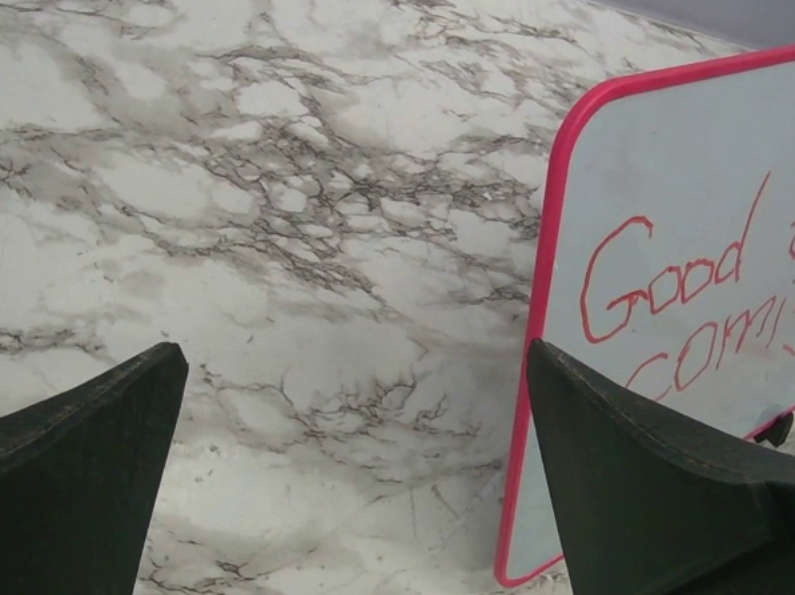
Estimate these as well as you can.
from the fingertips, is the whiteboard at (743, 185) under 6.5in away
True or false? false
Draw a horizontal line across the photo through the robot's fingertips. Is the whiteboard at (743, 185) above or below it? above
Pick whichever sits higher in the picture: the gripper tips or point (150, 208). point (150, 208)
